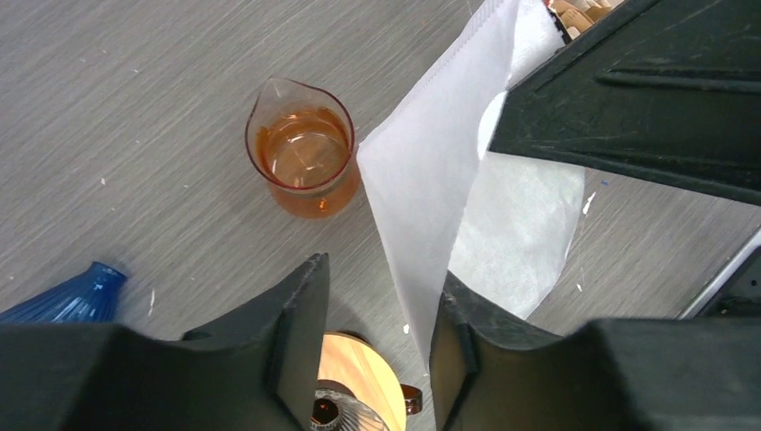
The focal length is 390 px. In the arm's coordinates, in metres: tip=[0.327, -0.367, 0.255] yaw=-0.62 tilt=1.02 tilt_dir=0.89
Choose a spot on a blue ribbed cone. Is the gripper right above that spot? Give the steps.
Blue ribbed cone: at (80, 301)
Where the gripper would land: (353, 271)
Gap right in the image ~ -0.225 m
Gap up in the image ~ -0.027 m
Image right, in the arm's axes = (cos(yaw), sin(yaw)) = (cos(-0.62), sin(-0.62)) = (0.814, -0.581)
Image up, in the arm's axes = (-sin(yaw), cos(yaw)) = (0.581, 0.814)
Move = gap right * image right + gap up * image up = -0.225 * (0.814, -0.581) + (-0.027) * (0.581, 0.814) = (-0.199, 0.109) m
New position = tip + move = (0.327, -0.367) + (-0.199, 0.109) = (0.128, -0.258) m
Distance to move = sqrt((-0.199)**2 + 0.109**2) = 0.227 m
Lined up (within 0.02 m)? 0.227 >= 0.02, so no
